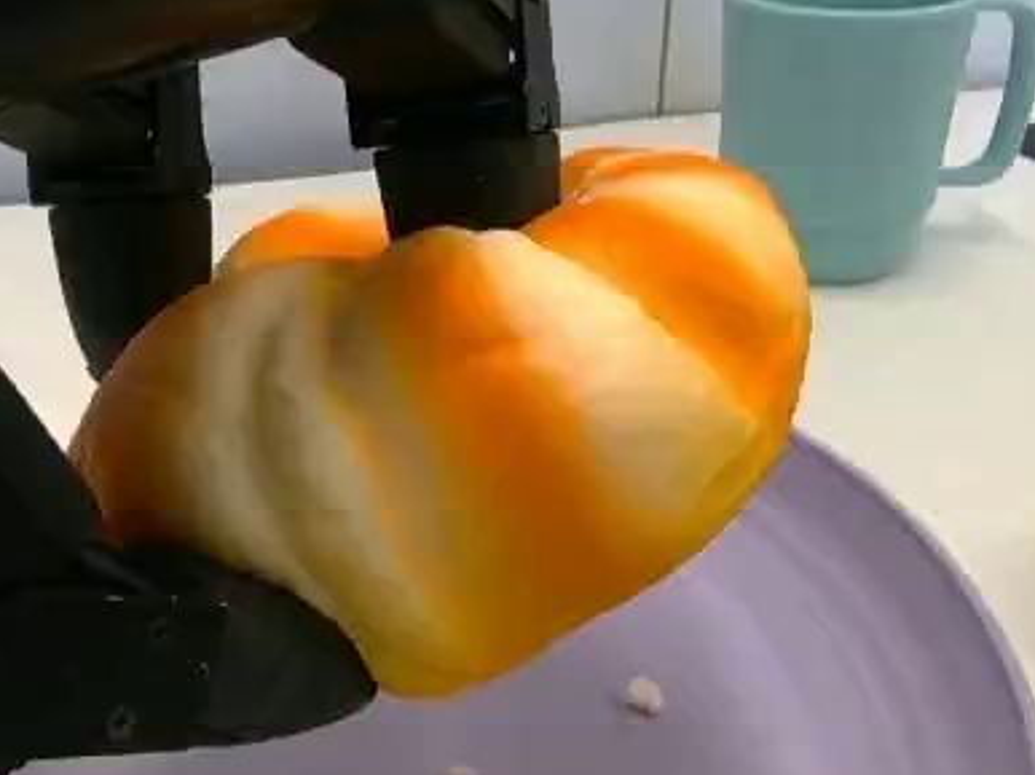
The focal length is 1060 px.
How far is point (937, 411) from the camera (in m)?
0.30
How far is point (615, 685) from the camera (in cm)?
21.4
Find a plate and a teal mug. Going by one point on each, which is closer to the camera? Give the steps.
Plate: pixel (843, 746), depth ≈ 19.5 cm
Teal mug: pixel (843, 52), depth ≈ 31.5 cm
Comparison: 19.5 < 31.5
Closer to the camera: plate
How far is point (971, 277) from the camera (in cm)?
36.1
